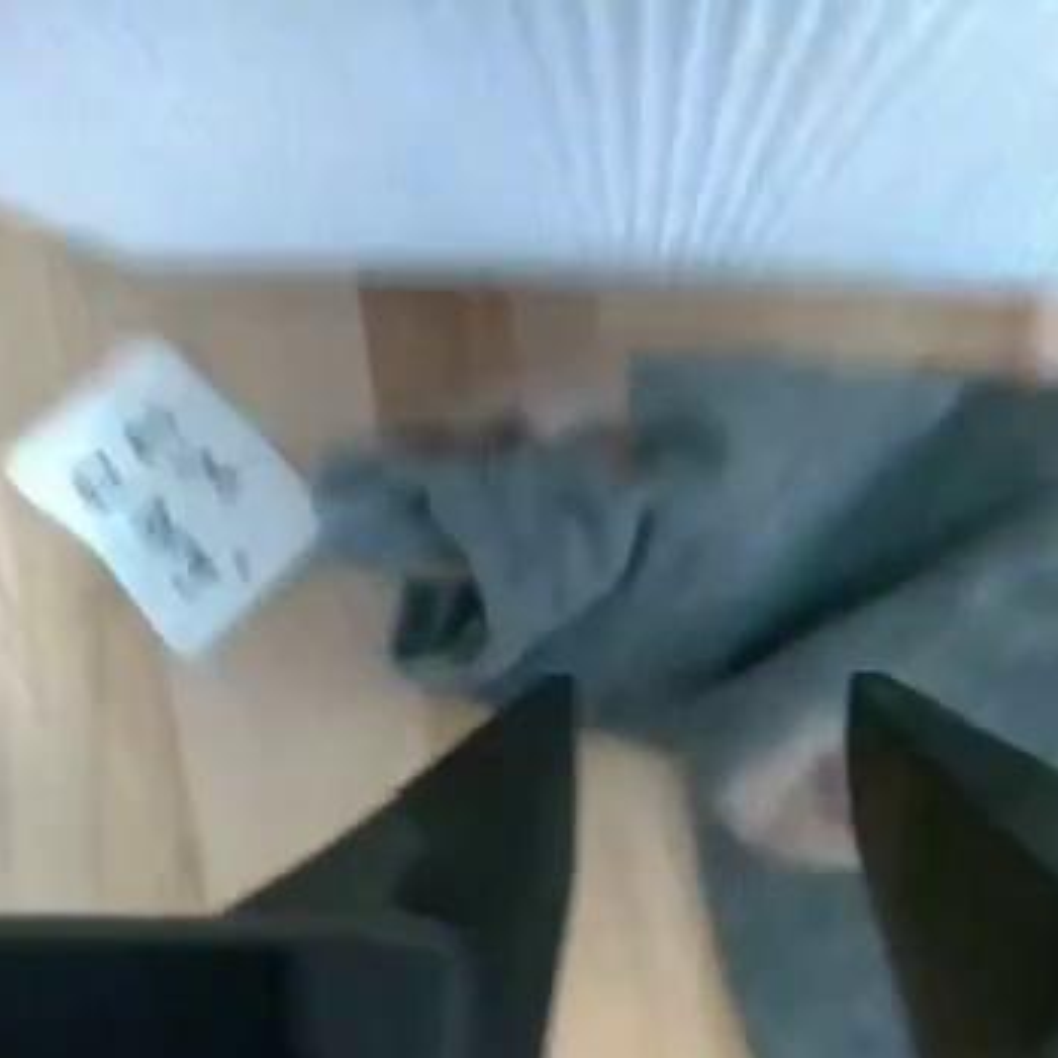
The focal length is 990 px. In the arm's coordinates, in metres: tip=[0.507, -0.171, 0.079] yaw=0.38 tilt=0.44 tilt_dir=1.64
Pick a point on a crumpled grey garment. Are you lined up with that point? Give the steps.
Crumpled grey garment: pixel (844, 577)
Where the gripper would land: (623, 679)
Error right in the image ≈ 0.039 m
Error up in the image ≈ 0.018 m
Image right, in the arm's axes = (cos(yaw), sin(yaw)) = (cos(0.38), sin(0.38)) = (0.929, 0.371)
Image up, in the arm's axes = (-sin(yaw), cos(yaw)) = (-0.371, 0.929)
Move = error right · image right + error up · image up = 0.039 · (0.929, 0.371) + 0.018 · (-0.371, 0.929) = (0.030, 0.031) m
New position = tip + move = (0.507, -0.171) + (0.030, 0.031) = (0.537, -0.140) m
Distance to move = √(0.030² + 0.031²) = 0.043 m
Lined up (within 0.02 m)? 0.043 ≥ 0.02, so no
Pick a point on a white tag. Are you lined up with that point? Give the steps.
White tag: pixel (162, 489)
Where the gripper would land: (623, 679)
Error right in the image ≈ -0.079 m
Error up in the image ≈ 0.033 m
Image right, in the arm's axes = (cos(yaw), sin(yaw)) = (cos(0.38), sin(0.38)) = (0.929, 0.371)
Image up, in the arm's axes = (-sin(yaw), cos(yaw)) = (-0.371, 0.929)
Move = error right · image right + error up · image up = -0.079 · (0.929, 0.371) + 0.033 · (-0.371, 0.929) = (-0.086, 0.001) m
New position = tip + move = (0.507, -0.171) + (-0.086, 0.001) = (0.421, -0.170) m
Distance to move = √((-0.086)² + 0.001²) = 0.086 m
Lined up (within 0.02 m)? 0.086 ≥ 0.02, so no
